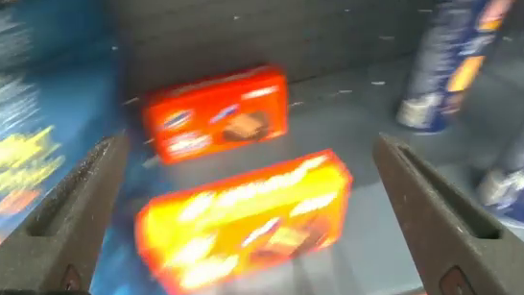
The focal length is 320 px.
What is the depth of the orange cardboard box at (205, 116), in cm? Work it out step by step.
Physical size: about 18.9 cm
Endpoints: (148, 131), (286, 96)
Size in pixels = sqrt((286 - 148)^2 + (131 - 96)^2) = 142 px
Distance from the camera = focal length * physical size / size in pixels = 320 * 18.9 / 142 = 42.6 cm
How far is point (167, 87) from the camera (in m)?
0.415
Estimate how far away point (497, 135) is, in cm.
42.0
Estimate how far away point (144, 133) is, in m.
0.427
